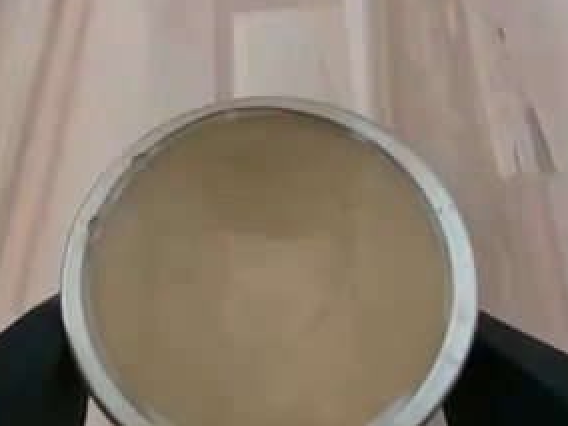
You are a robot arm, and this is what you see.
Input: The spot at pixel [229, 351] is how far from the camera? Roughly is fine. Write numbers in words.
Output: Four inches.
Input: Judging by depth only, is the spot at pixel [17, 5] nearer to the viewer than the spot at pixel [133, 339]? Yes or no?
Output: No.
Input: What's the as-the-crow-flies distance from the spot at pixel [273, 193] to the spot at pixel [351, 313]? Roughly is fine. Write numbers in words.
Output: One inch.
